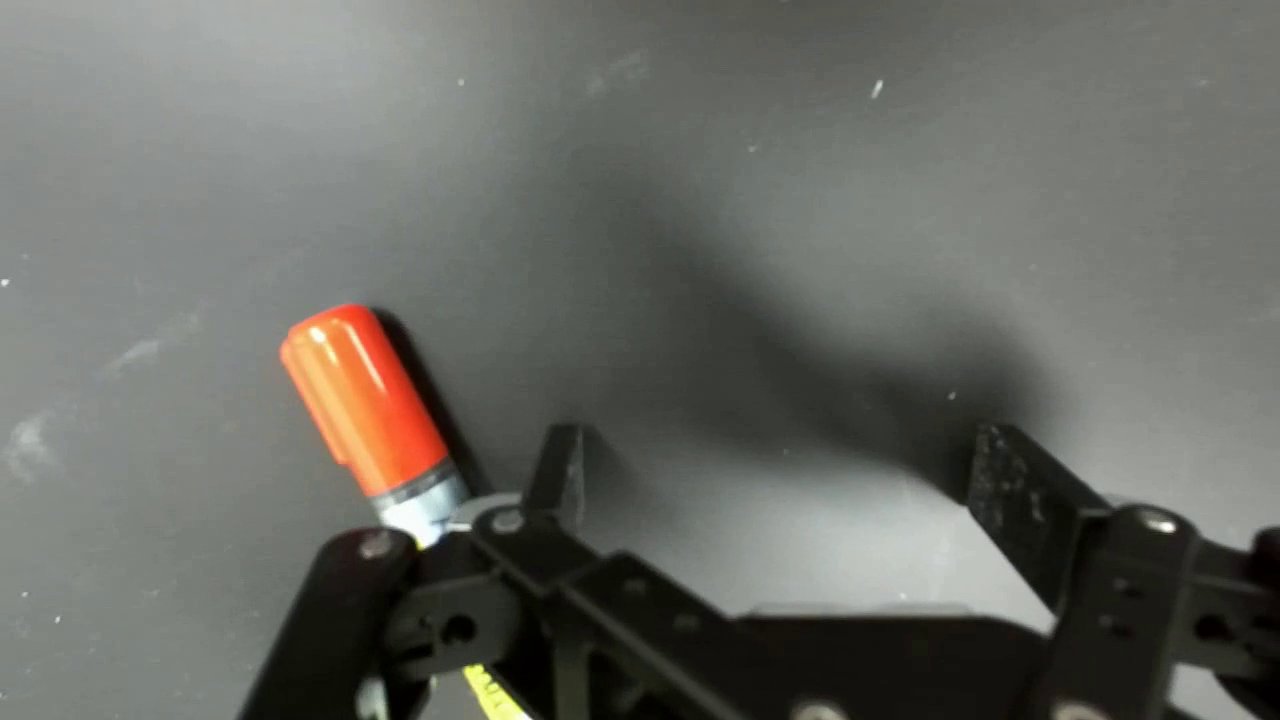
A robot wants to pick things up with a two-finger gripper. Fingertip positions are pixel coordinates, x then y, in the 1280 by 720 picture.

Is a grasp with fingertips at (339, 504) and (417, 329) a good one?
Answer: No

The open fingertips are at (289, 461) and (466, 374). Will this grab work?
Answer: Yes

